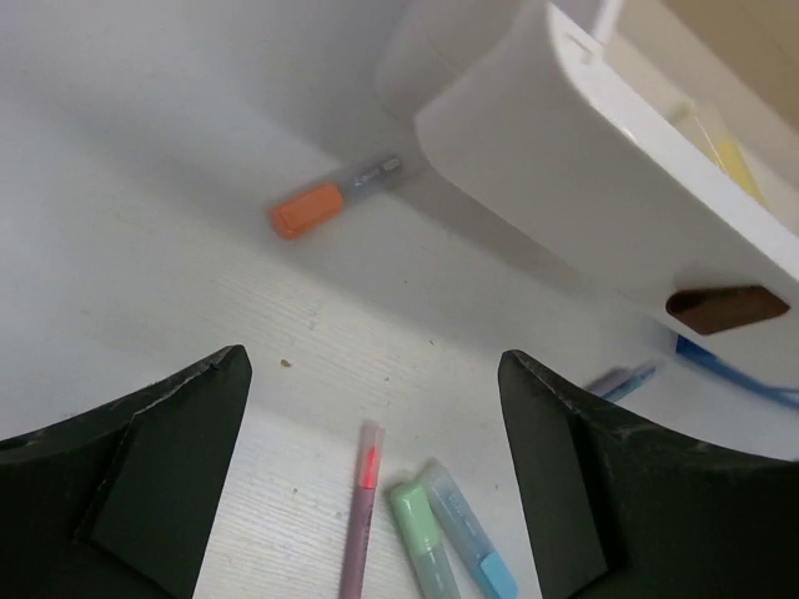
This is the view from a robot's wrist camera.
> Suppose this photo were printed on window glass so it reads correctly from indoors. Seen from indoors, is the orange highlighter at (x=301, y=212) to the right or left of the blue highlighter at (x=453, y=512)?
Left.
> Which way in the image would the orange highlighter at (x=301, y=212) need to slide to cover the blue highlighter at (x=453, y=512), left or right?
Right.
